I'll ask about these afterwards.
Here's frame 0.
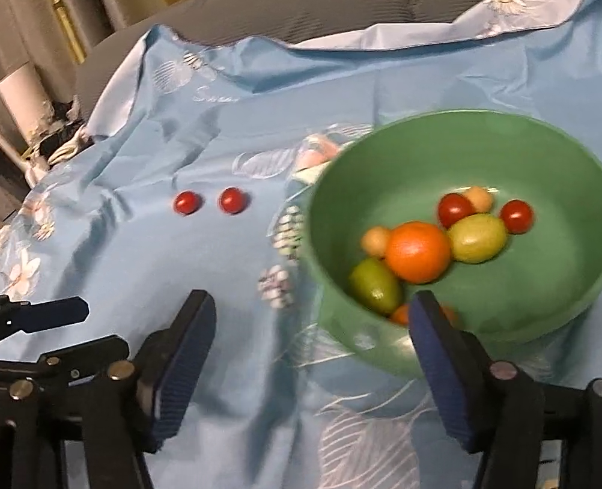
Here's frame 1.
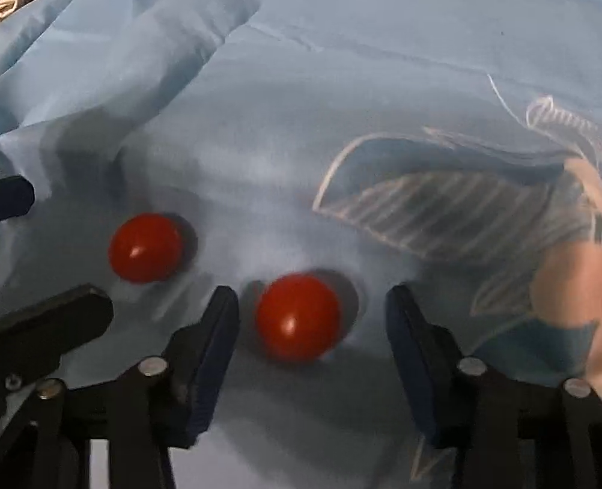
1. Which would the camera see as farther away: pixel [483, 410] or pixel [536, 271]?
Pixel [536, 271]
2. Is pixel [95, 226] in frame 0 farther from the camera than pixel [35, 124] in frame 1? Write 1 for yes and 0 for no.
1
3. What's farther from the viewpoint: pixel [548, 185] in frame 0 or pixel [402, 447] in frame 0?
Pixel [548, 185] in frame 0
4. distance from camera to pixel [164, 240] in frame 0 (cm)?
39.1 centimeters
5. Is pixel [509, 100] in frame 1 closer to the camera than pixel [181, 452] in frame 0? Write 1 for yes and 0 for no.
1
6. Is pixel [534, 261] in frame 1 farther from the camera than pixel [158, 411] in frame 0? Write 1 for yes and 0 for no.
1
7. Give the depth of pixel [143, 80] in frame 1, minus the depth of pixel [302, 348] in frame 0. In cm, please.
-9.6 centimeters
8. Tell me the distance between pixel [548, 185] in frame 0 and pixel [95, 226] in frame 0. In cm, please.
48.1 centimeters
